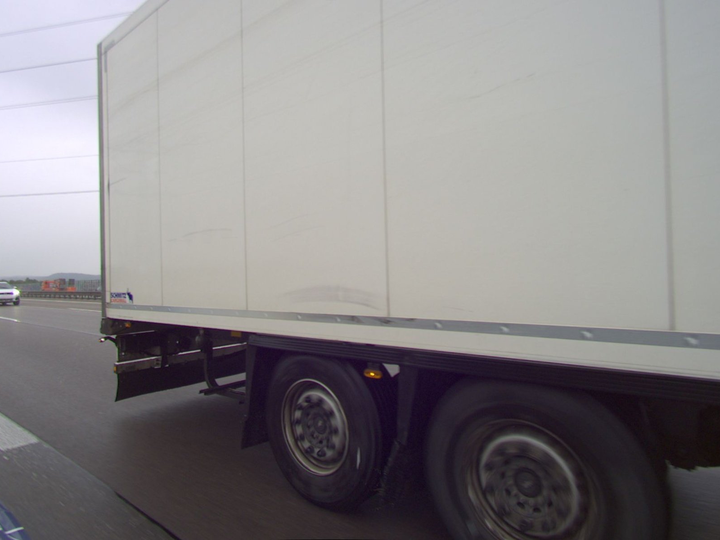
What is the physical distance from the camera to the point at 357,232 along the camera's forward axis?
8.12ft

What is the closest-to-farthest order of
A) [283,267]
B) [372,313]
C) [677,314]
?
[677,314], [372,313], [283,267]

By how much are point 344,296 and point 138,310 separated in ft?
7.58

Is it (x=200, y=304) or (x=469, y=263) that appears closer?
(x=469, y=263)

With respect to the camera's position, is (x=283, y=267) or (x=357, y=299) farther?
(x=283, y=267)

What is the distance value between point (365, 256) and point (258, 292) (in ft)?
3.07

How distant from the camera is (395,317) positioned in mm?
2349

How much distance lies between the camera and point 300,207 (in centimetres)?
269

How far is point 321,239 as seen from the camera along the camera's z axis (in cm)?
271

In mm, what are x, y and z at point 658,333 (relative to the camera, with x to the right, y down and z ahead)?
(1017, 211, 1599)

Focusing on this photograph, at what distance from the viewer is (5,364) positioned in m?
8.45

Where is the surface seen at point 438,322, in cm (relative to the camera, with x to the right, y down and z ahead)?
(36, 24, 211)

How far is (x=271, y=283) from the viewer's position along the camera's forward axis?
294 centimetres

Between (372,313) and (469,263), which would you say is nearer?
(469,263)

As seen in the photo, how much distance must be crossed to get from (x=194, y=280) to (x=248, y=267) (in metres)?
0.70

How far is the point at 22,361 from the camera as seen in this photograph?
855 centimetres

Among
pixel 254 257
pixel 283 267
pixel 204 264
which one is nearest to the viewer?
pixel 283 267

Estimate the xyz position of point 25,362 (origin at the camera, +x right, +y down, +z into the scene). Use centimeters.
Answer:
(-667, 179, 858)

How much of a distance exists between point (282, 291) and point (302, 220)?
483 mm

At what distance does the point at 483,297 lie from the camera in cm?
207

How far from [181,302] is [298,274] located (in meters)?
1.35

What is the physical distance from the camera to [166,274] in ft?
12.4

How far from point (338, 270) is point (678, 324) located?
1.58 meters
